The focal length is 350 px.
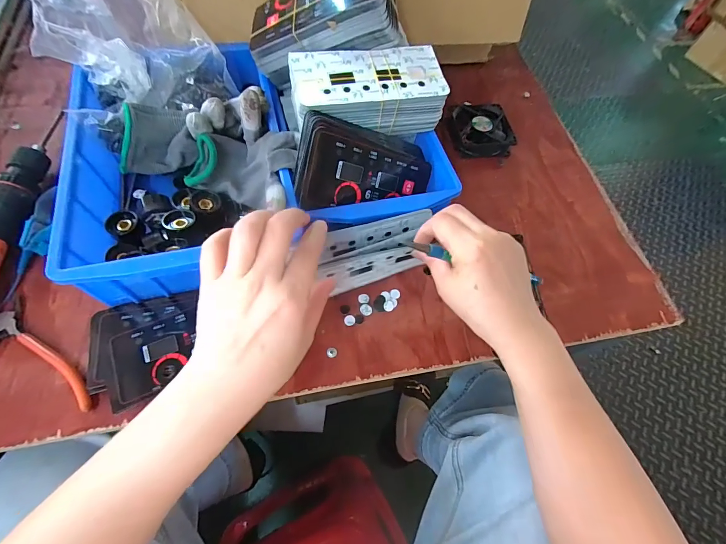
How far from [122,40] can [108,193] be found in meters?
0.17

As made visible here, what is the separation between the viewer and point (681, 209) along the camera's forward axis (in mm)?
1412

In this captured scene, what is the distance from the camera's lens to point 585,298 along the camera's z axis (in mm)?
406

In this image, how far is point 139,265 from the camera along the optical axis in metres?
0.30

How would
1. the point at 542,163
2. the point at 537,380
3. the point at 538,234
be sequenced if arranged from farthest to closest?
the point at 542,163 > the point at 538,234 > the point at 537,380

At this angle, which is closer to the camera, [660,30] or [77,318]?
[77,318]

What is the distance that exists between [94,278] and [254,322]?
0.17 metres

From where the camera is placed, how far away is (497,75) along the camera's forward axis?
59.2 cm

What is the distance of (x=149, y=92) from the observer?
0.40 m

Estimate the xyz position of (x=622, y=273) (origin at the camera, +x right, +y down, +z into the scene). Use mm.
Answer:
(313, 1, 426)

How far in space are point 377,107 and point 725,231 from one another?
174.5cm

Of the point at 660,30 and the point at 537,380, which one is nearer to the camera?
the point at 537,380

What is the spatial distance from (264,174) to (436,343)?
0.25 m

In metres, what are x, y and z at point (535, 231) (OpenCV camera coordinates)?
(0.217, -0.051, 0.443)

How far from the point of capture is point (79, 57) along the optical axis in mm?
368

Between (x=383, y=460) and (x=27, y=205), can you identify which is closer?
(x=27, y=205)

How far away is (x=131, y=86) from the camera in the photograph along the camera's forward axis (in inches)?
15.21

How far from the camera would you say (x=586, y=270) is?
42.5 cm

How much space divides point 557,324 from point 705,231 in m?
1.50

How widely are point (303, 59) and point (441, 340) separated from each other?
12.63 inches

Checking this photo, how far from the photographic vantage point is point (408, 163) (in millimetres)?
383

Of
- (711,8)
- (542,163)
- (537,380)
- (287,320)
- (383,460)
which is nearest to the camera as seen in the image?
(287,320)

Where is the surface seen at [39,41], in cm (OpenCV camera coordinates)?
(-31.4, -22.4, 34.2)
